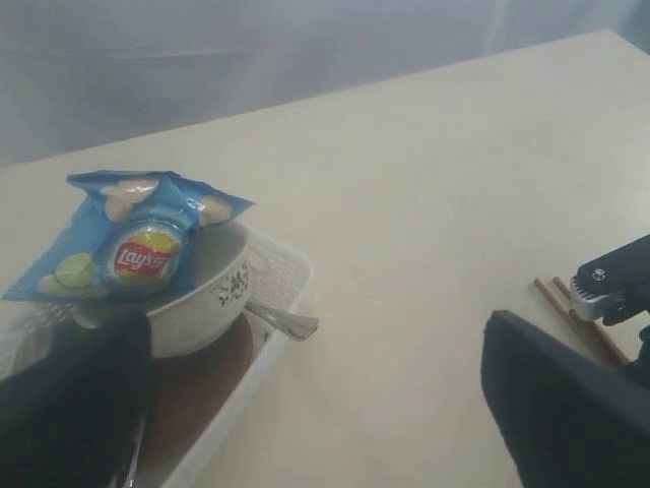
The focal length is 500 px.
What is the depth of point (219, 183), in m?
0.549
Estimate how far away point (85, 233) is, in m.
0.315
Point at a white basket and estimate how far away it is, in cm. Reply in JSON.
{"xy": [282, 271], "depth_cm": 47.5}
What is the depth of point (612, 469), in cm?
7.2
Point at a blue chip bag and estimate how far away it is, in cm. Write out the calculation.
Location: (125, 244)
Opposite edges: (126, 299), (128, 172)
Size in pixels = √((128 - 126)² + (299 - 172)²) = 127 px
Physical size ≈ 8.8 cm
Depth = focal length · physical size / size in pixels = 500 · 8.8 / 127 = 34.6 cm
